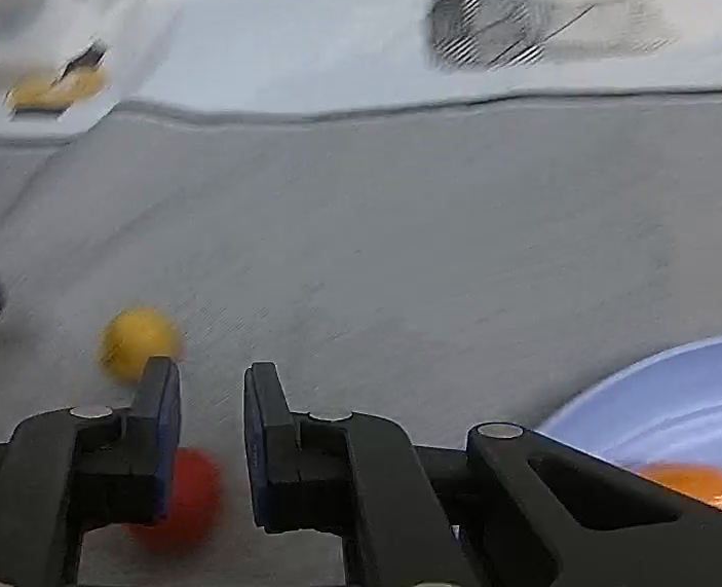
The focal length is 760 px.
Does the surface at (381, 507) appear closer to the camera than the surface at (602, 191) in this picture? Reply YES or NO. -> YES
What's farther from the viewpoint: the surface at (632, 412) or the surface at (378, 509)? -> the surface at (632, 412)
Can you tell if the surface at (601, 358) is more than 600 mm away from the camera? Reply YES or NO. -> NO
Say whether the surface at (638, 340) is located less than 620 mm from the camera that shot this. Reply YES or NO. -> YES
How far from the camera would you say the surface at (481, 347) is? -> roughly 260 mm
